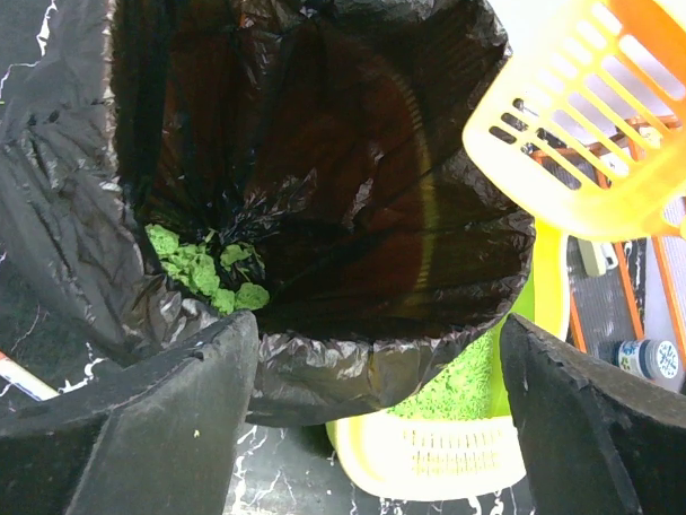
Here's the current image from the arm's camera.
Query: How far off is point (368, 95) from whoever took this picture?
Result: 0.402 metres.
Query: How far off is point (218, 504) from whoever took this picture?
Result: 0.117 metres.
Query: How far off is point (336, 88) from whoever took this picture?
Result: 0.404 metres.
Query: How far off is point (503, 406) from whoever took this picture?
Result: 0.615 metres.
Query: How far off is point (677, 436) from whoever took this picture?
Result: 0.056 metres.
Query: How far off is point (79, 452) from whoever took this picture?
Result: 0.065 metres.
